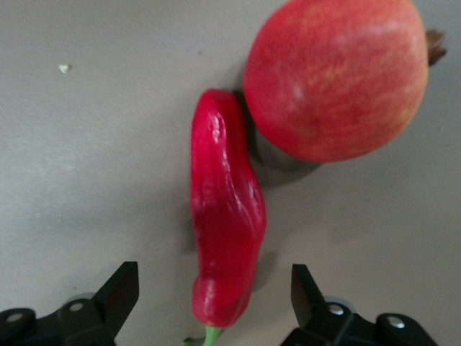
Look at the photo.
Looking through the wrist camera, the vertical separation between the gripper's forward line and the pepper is 4.8 cm up.
